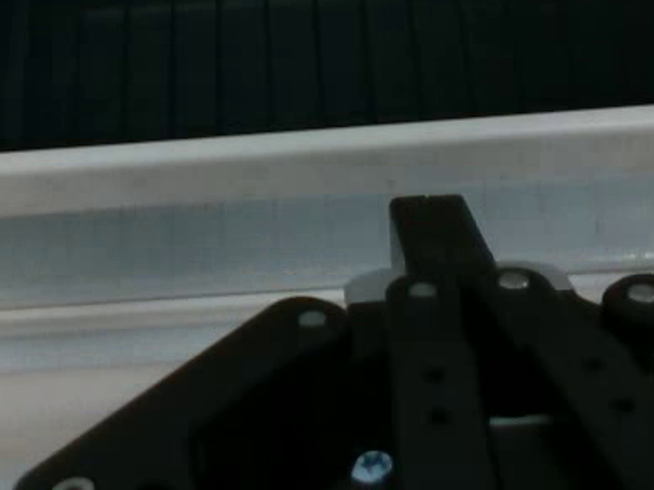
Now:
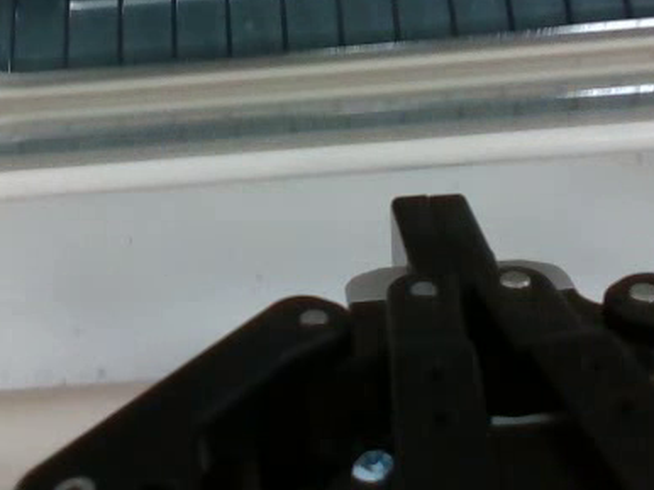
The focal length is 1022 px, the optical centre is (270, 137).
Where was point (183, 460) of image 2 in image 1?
on the gripper
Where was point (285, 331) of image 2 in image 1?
on the gripper
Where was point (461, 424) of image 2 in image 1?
on the gripper
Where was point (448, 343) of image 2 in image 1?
on the gripper
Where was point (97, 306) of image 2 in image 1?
out of view
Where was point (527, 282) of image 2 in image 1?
on the gripper
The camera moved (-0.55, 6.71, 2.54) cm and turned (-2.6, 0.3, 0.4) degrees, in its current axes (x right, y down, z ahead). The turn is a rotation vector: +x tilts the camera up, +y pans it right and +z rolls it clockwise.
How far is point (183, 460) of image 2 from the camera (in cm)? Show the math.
Match in image 1: it moves with the camera, so can't triangulate
Estimated depth ≈ 11.2 cm
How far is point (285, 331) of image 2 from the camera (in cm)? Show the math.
Match in image 1: it moves with the camera, so can't triangulate
Estimated depth ≈ 13.7 cm
